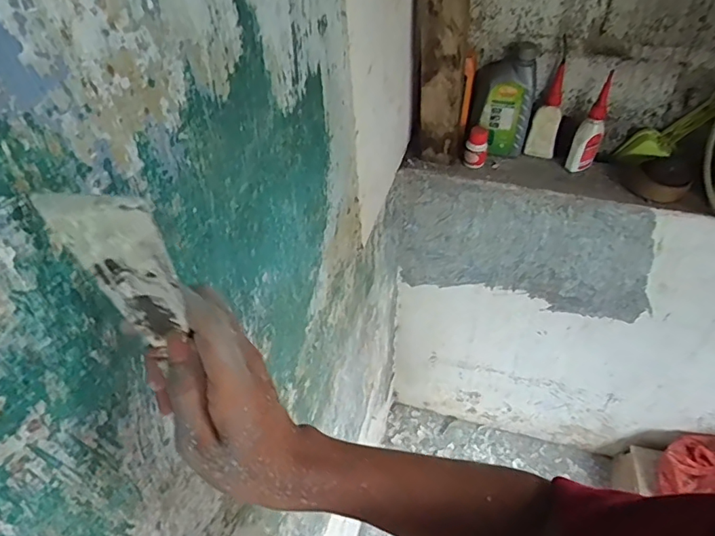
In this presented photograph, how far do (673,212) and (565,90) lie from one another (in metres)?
0.30

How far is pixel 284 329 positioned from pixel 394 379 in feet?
3.37

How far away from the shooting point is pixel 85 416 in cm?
29.6

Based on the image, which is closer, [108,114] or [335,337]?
[108,114]

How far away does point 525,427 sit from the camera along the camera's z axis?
1.53 meters

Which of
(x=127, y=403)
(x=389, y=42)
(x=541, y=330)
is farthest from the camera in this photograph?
(x=541, y=330)

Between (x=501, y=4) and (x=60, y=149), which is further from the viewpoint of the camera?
(x=501, y=4)

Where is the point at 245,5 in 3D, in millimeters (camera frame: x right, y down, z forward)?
(-82, -194, 375)

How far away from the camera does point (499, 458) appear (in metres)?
1.55

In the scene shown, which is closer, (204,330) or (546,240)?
(204,330)

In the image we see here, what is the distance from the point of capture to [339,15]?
1.809 feet

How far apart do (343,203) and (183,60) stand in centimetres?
40.1

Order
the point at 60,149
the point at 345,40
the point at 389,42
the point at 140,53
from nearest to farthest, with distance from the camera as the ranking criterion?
the point at 60,149 → the point at 140,53 → the point at 345,40 → the point at 389,42

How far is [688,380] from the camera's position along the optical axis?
1.16 m

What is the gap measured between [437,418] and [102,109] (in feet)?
4.94

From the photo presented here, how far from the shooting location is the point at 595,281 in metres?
1.05

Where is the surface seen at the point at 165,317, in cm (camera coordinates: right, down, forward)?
(-9.7, 2.5, 25.6)

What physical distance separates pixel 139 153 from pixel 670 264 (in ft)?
3.23

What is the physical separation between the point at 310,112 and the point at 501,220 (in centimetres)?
60.3

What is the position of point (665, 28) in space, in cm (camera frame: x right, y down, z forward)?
(49.5, -38.6, 81.6)

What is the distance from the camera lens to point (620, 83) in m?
0.90

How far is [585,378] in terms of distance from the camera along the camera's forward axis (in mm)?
1287

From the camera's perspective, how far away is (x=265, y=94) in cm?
42.9
